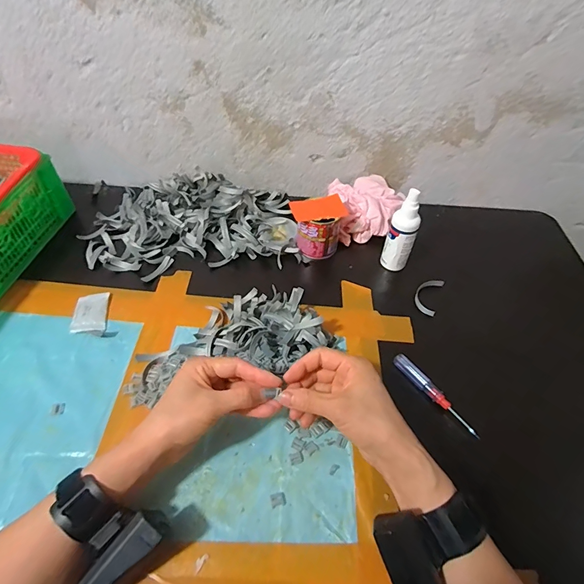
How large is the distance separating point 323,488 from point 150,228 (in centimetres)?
45.9

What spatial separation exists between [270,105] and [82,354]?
44.7 centimetres

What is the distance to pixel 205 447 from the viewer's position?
391 millimetres

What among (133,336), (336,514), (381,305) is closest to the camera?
(336,514)

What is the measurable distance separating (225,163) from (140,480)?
0.517 meters

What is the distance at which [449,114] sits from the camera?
58.0 centimetres

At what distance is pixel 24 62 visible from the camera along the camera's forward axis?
56.1cm

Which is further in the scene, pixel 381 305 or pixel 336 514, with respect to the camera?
pixel 381 305

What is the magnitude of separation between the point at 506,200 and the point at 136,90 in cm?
64.9

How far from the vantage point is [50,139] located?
2.101 feet

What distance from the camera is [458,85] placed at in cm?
55.0

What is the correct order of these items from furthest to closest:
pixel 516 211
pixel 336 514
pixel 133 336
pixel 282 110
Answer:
pixel 516 211 → pixel 282 110 → pixel 133 336 → pixel 336 514

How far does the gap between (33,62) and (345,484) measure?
2.330ft

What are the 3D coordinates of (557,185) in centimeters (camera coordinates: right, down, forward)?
(46.2, -18.5, 64.7)

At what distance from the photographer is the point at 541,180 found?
2.099 feet

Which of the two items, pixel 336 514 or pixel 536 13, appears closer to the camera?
pixel 336 514

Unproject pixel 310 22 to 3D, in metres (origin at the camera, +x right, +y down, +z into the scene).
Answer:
(0.025, -0.360, 0.505)

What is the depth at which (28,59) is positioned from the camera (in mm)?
558

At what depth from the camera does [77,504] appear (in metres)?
0.291

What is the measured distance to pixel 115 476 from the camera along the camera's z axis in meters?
0.305

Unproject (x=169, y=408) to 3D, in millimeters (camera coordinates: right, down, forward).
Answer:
(-108, 103, 331)

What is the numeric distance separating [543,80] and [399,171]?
0.231 meters

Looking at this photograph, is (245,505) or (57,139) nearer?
(245,505)
